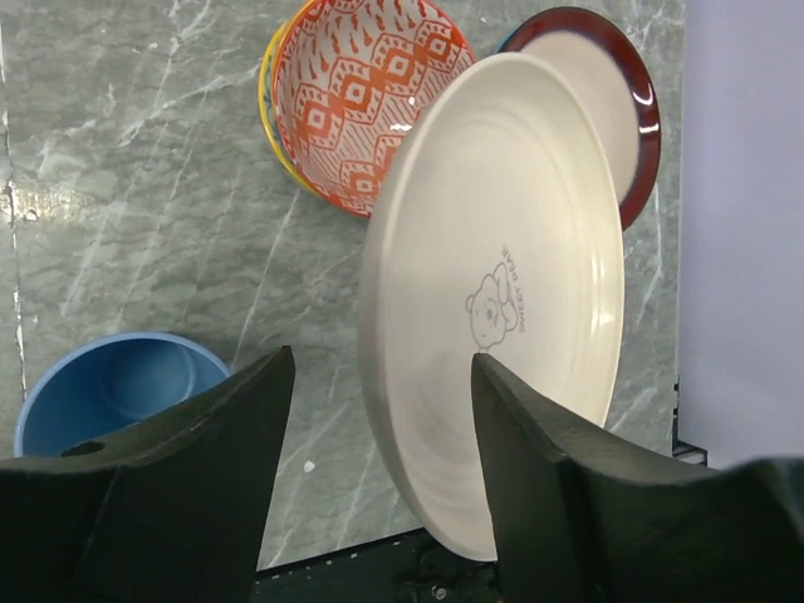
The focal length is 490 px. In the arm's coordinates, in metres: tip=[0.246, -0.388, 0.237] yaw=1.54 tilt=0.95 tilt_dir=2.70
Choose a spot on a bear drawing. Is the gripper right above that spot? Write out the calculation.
Bear drawing: pixel (490, 307)
Spot straight below the gripper: (238, 317)
Offset right in the image: about 0.071 m
Offset up in the image: about 0.014 m
Image right, in the arm's axes = (cos(yaw), sin(yaw)) = (cos(1.54), sin(1.54)) = (0.031, 1.000)
Image up, in the arm's axes = (-sin(yaw), cos(yaw)) = (-1.000, 0.031)
Move = offset right * image right + offset up * image up = 0.071 * (0.031, 1.000) + 0.014 * (-1.000, 0.031) = (-0.012, 0.071) m
Goal = tip + move = (0.246, -0.388) + (-0.012, 0.071) = (0.234, -0.317) m
Distance to move = sqrt((-0.012)^2 + 0.071^2) = 0.072 m
Lined up (within 0.02 m)? 0.072 >= 0.02, so no
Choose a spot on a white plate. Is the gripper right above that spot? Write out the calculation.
White plate: pixel (493, 254)
Spot straight below the gripper: (238, 317)
Offset right in the image: about 0.071 m
Offset up in the image: about 0.037 m
Image right, in the arm's axes = (cos(yaw), sin(yaw)) = (cos(1.54), sin(1.54)) = (0.031, 1.000)
Image up, in the arm's axes = (-sin(yaw), cos(yaw)) = (-1.000, 0.031)
Move = offset right * image right + offset up * image up = 0.071 * (0.031, 1.000) + 0.037 * (-1.000, 0.031) = (-0.035, 0.072) m
Goal = tip + move = (0.246, -0.388) + (-0.035, 0.072) = (0.211, -0.316) m
Distance to move = sqrt((-0.035)^2 + 0.072^2) = 0.080 m
Lined up (within 0.02 m)? 0.080 >= 0.02, so no
